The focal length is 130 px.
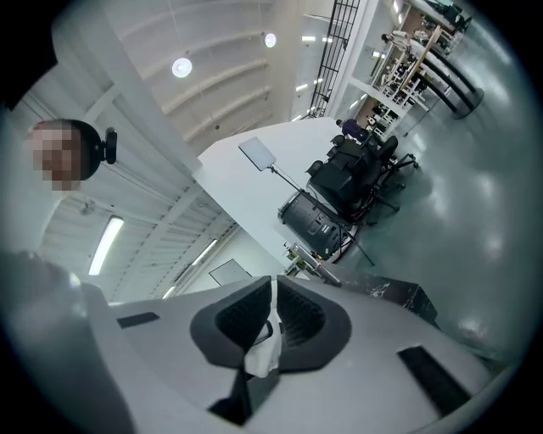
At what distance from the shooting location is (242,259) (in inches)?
169.10

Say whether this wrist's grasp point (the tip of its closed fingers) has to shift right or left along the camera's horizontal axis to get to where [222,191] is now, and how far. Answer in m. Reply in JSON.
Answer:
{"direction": "left", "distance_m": 0.726}

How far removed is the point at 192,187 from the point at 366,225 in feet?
9.845

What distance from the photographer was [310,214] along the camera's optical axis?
68.49 inches

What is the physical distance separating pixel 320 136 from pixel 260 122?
5364mm

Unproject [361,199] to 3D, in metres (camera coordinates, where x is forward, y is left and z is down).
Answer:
(1.838, -1.446, -0.232)

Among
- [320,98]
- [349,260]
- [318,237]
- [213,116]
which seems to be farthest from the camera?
[320,98]

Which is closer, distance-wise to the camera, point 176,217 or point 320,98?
point 176,217

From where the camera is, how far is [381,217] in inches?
51.31

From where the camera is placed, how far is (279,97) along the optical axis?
218.83 inches

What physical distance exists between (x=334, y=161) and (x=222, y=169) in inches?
84.67

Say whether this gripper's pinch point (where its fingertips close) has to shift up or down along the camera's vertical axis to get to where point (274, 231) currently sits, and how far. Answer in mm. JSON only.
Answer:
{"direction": "down", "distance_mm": 183}

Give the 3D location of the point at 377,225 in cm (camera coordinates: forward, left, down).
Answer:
(126.9, -124.5, 14.3)

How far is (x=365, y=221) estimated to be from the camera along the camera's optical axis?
5.246 feet

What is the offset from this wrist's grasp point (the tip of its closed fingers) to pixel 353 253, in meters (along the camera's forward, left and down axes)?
(1.283, -0.995, 0.428)

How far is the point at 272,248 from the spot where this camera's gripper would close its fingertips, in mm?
1585

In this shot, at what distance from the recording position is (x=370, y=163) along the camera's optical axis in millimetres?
1477

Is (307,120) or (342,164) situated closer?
(342,164)

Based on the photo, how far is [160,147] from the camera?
49.90 inches

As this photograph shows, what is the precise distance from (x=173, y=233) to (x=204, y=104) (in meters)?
5.059

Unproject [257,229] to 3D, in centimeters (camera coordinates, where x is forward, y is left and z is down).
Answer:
(169.2, 20.4, 20.6)

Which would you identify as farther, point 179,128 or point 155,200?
point 179,128

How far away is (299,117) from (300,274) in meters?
9.256

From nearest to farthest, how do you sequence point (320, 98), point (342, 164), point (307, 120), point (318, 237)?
point (318, 237)
point (342, 164)
point (307, 120)
point (320, 98)

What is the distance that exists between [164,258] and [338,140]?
16.632 feet

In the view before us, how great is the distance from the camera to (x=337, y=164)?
2.115 m

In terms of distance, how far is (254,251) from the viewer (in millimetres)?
4381
